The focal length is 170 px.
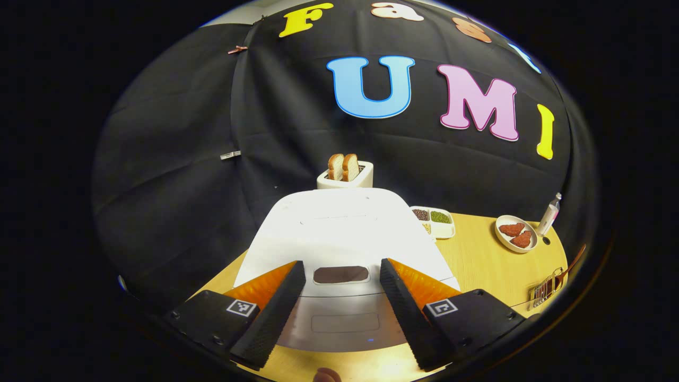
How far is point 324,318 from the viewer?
11.5 centimetres

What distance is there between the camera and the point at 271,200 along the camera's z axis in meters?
0.848

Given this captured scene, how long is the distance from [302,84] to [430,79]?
48.8cm

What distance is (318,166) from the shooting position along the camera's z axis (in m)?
0.698

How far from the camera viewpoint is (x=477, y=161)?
0.439 meters

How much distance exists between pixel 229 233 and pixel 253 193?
28.3 centimetres

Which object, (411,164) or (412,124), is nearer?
(412,124)

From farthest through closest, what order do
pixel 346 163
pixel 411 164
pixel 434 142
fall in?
pixel 411 164
pixel 434 142
pixel 346 163

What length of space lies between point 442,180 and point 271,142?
73.8 cm

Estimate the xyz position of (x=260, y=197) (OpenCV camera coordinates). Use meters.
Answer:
(-0.430, 0.012, 0.836)

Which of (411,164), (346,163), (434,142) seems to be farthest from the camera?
(411,164)

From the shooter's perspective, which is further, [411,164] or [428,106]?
[411,164]

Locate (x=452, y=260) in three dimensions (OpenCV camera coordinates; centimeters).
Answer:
(29.0, 19.2, 34.4)

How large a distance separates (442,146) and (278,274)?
603 mm

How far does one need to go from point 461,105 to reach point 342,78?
0.441 meters

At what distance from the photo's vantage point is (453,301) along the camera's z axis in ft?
0.205

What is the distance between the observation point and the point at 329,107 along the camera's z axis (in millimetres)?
560

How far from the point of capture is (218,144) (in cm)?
60.9

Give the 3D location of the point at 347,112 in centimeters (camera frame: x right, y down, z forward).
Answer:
(2.2, -34.1, 54.7)

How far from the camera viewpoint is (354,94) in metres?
0.505

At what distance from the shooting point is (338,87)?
0.507m

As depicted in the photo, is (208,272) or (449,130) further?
(208,272)

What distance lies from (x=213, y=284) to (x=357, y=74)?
2.808ft
